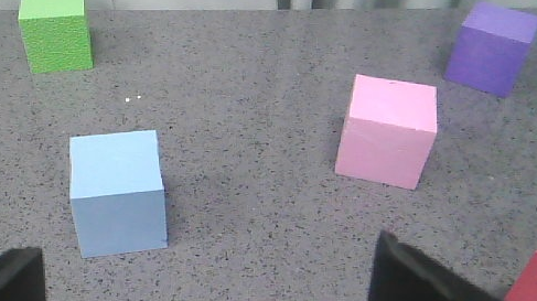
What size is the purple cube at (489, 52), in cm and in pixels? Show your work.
True size ≈ 8.1 cm
Edge pixels: (478, 88), (505, 8)
Size in the image = sqrt((505 - 478)^2 + (88 - 8)^2) = 84 px
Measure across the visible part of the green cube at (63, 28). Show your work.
True size ≈ 6.1 cm
Edge pixels: (22, 32), (88, 26)
Size in the image = sqrt((88 - 22)^2 + (32 - 26)^2) = 66 px
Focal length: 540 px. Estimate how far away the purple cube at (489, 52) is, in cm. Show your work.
Depth = focal length * true size / size in the image = 540 * 8.1 / 84 = 52.1 cm
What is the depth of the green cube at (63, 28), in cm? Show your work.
Depth = focal length * true size / size in the image = 540 * 6.1 / 66 = 49.9 cm
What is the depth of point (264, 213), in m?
0.408
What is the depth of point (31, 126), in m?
0.484
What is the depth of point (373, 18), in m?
0.639
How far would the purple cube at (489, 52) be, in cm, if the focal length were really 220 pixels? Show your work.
Depth = focal length * true size / size in the image = 220 * 8.1 / 84 = 21.2 cm
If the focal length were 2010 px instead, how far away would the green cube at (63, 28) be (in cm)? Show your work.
Depth = focal length * true size / size in the image = 2010 * 6.1 / 66 = 185.8 cm
